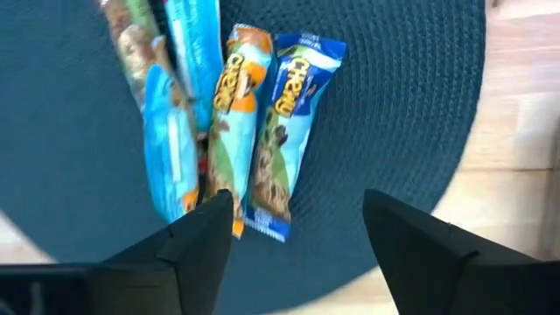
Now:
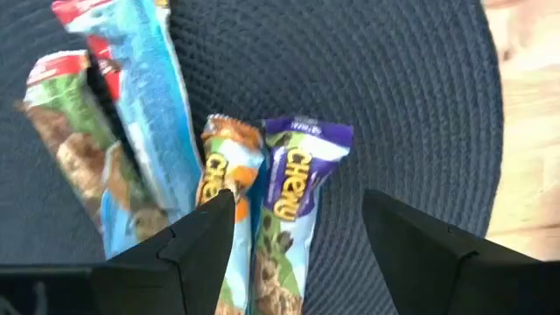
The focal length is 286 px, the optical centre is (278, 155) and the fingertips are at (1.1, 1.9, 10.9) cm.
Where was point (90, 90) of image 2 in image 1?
out of view
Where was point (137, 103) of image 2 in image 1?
[181, 3]
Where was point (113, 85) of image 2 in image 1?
out of view
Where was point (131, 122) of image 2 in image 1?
[175, 19]
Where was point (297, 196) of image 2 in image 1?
[295, 95]
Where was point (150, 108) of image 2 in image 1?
[190, 8]
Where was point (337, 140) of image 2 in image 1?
[333, 55]
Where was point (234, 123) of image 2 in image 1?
[253, 31]
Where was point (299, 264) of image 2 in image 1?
[291, 164]
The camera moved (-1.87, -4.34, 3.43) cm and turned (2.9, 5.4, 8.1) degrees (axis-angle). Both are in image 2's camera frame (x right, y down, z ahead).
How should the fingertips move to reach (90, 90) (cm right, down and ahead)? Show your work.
Match in image 1: out of view, so can't triangulate
Estimated depth ≈ 12.7 cm
Right of the camera = (x - centre x) · depth / focal length = (90 - 278) · 12.7 / 286 = -8.3 cm
Down from the camera = (y - centre y) · depth / focal length = (90 - 155) · 12.7 / 286 = -2.9 cm
From the fingertips = (right, down, depth) - fingertips = (-8.3, -2.9, 12.7) - (1.1, 1.9, 10.9) = (-9.4, -4.8, 1.8) cm
If I closed now, would that point be between the fingertips? no
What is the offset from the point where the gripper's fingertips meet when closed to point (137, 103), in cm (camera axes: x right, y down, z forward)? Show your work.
Match in image 1: (181, 3)
Lens distortion: small
Without the rotation = (181, 3) rotated by (-2.9, -5.4, -8.1) degrees = (133, 33)
Parallax in y = 33 - 103 = -70 px
Pixels from centre = 33 - 155 = -122 px
Depth = (focal length · move down - pixels from centre · move ahead) / parallax = (286 · (-4.34) - (-122) · 3.43) / (-70) = (-1241.24 - (-418.46)) / (-70) = -822.78 / (-70) = 11.8 cm
Right of the camera = (x - centre x) · depth / focal length = (137 - 278) · 11.8 / 286 = -5.8 cm
Down from the camera = (y - centre y) · depth / focal length = (103 - 155) · 11.8 / 286 = -2.1 cm
From the fingertips = (right, down, depth) - fingertips = (-5.8, -2.1, 11.8) - (1.1, 1.9, 10.9) = (-6.9, -4.0, 0.9) cm
If I closed now, would that point be between the fingertips? no
